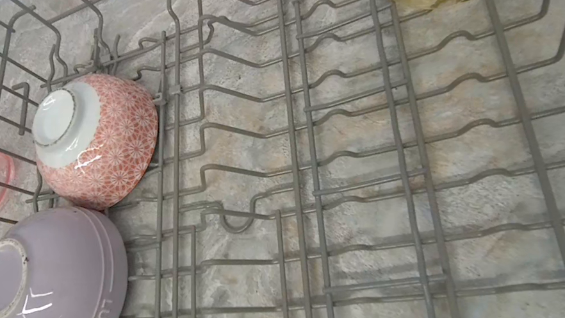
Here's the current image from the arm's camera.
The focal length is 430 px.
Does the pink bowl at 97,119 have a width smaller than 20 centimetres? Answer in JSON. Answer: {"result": true}
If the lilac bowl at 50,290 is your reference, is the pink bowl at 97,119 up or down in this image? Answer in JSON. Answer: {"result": "up"}
